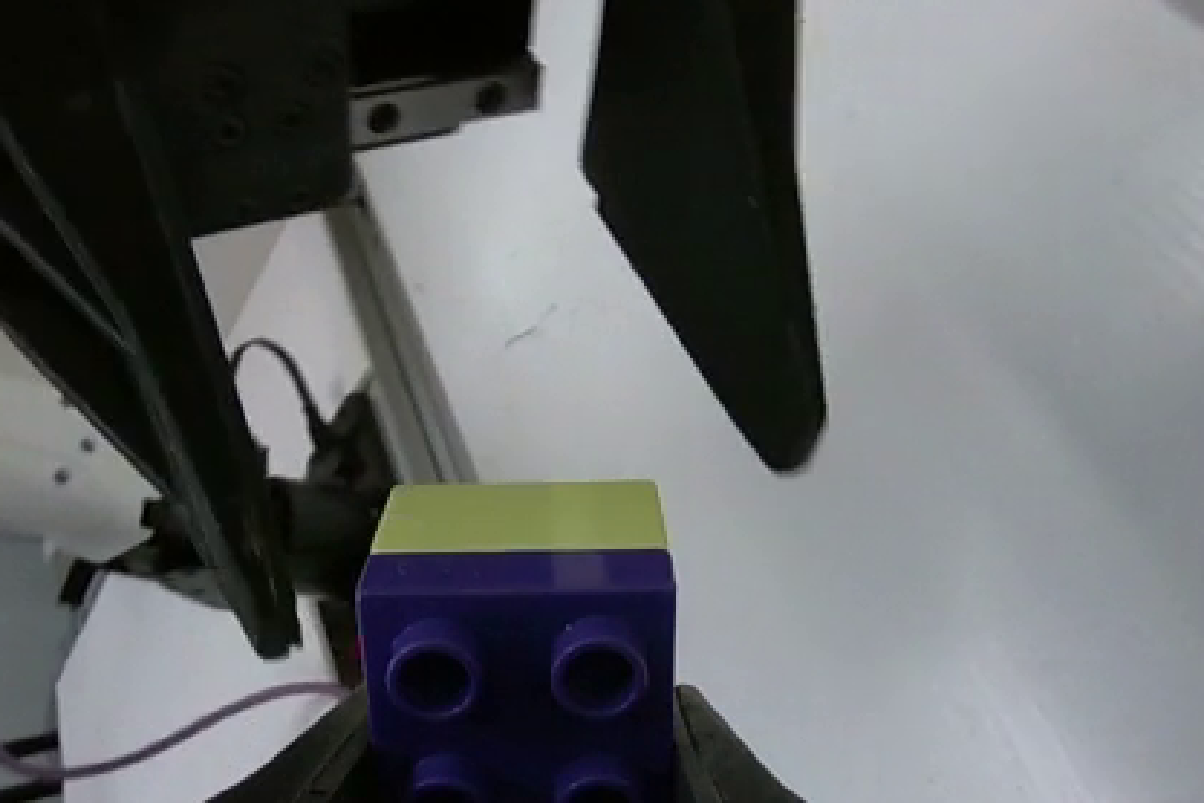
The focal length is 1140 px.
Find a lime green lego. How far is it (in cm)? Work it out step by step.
Location: (425, 515)
Opposite edges: (381, 521), (659, 515)
Size in pixels = √((659 - 381)² + (521 - 515)²) = 278 px
Physical size ≈ 3.1 cm
Depth = focal length × physical size / size in pixels = 1140 × 3.1 / 278 = 12.7 cm
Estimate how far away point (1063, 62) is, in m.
0.345
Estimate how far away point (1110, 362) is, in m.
0.320
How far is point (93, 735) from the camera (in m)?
1.012
